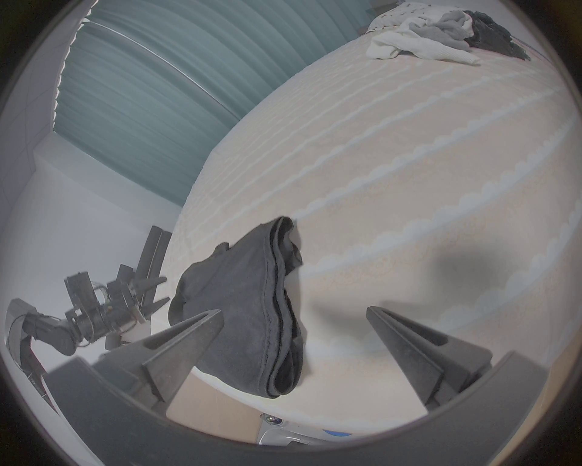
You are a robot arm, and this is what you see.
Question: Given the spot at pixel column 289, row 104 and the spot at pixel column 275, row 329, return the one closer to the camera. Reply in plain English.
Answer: The spot at pixel column 275, row 329 is closer to the camera.

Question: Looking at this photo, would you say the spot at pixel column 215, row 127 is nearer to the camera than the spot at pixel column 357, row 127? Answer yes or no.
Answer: No

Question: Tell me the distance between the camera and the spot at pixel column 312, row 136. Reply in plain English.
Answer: The depth is 0.266 meters.

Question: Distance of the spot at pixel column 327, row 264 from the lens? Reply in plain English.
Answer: Roughly 0.150 meters from the viewpoint.

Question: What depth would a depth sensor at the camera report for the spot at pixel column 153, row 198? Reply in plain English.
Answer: The camera is 1.765 meters from the spot at pixel column 153, row 198.

